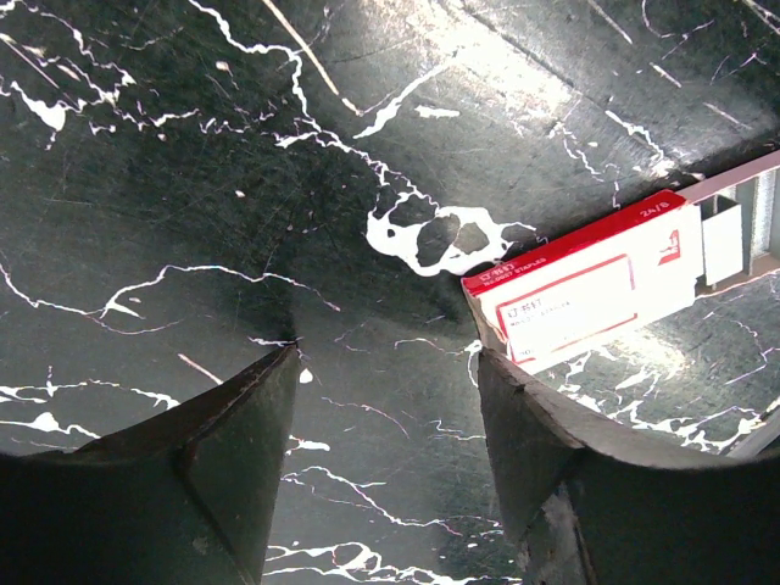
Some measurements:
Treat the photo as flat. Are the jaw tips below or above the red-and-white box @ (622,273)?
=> below
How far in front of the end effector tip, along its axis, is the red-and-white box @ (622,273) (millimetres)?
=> 16 mm
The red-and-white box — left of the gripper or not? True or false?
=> false
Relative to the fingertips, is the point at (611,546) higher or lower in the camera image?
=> lower
